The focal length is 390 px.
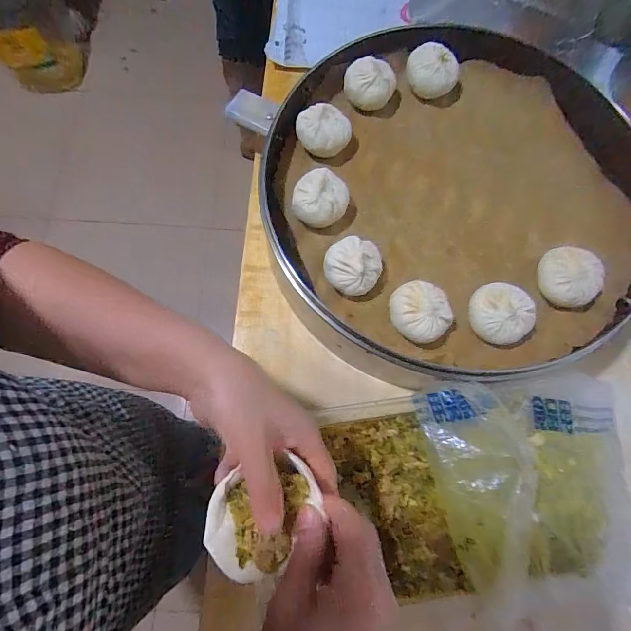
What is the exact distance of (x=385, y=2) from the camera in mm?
592

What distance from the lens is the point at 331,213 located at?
41.5 centimetres

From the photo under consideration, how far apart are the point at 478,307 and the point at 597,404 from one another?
5.23 inches

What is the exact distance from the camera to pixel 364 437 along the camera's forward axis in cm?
37.2

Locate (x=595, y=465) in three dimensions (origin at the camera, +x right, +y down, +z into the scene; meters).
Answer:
(0.242, 0.130, 0.334)

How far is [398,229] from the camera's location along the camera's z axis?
44.3cm

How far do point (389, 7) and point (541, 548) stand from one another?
72.5 cm

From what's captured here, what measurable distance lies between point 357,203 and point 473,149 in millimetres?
165

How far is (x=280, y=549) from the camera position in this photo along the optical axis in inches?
9.54

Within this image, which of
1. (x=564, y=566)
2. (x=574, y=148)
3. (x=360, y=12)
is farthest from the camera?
(x=360, y=12)

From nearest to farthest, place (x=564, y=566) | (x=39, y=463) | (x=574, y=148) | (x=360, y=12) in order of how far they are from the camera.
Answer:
(x=39, y=463) → (x=564, y=566) → (x=574, y=148) → (x=360, y=12)

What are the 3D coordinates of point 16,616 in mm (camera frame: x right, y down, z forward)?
(-141, 142, 182)

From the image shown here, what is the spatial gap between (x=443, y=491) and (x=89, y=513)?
0.851ft

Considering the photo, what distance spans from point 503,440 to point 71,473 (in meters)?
0.309

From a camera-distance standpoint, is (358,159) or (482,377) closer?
(482,377)

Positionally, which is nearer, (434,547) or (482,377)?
(434,547)

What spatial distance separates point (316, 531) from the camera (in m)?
0.232

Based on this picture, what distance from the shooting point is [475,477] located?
31.1cm

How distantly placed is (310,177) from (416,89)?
196 millimetres

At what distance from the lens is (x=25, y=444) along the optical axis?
0.684 ft

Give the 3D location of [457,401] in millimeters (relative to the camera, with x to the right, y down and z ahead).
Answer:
(127, 76, 343)

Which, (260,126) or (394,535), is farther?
(260,126)

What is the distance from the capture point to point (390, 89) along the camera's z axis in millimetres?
461
